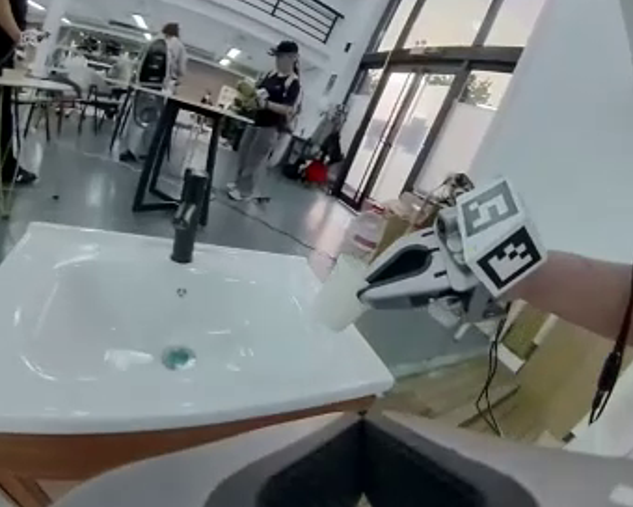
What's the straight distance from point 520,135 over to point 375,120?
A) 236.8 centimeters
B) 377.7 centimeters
A) 236.8 centimeters
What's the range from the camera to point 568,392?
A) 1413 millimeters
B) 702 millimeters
A) 1413 millimeters
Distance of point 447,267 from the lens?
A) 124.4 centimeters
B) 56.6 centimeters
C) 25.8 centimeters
C) 25.8 centimeters
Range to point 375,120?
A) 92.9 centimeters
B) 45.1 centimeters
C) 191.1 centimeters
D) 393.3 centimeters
D) 393.3 centimeters
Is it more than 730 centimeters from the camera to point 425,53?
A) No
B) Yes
A) No
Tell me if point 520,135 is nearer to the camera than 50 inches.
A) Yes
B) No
B) No
